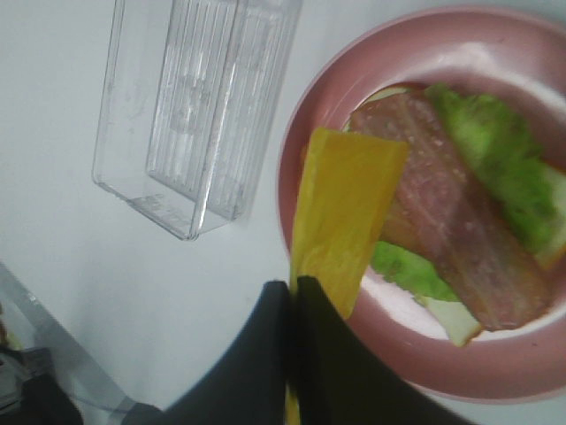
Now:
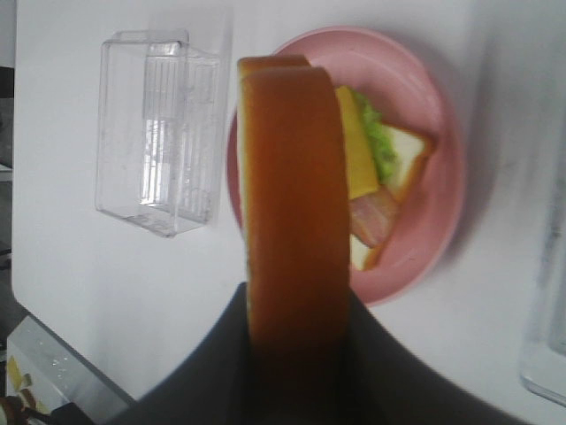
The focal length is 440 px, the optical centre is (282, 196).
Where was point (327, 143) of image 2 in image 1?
moved
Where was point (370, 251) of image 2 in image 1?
[479, 327]
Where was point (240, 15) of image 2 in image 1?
out of view
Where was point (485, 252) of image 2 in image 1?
out of view
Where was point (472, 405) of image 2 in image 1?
on the gripper
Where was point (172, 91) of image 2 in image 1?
[207, 44]
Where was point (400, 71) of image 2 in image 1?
out of view
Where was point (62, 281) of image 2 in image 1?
[41, 243]
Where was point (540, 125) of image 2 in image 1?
out of view
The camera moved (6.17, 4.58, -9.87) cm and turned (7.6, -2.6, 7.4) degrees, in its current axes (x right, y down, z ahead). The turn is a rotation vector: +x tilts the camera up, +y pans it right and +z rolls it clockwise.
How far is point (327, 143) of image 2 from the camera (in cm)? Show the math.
In image 1: it moved, so can't triangulate
Estimated depth ~ 7.8 cm
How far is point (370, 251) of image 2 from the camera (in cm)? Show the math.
In image 1: (479, 327)
Lens distortion: small
Corrected for the turn = (479, 327) rotated by (-7.6, 2.6, -7.4) degrees = (534, 367)
Shift in x = 534 - 370 = 164 px
Pixels from centre = 534 - 282 = 252 px
Depth = (focal length * move right - pixels from centre * move ahead) / shift = (440 * 6.17 - 252 * (-9.87)) / 164 = (2714.8 - (-2487.24)) / 164 = 5202.04 / 164 = 31.7 cm
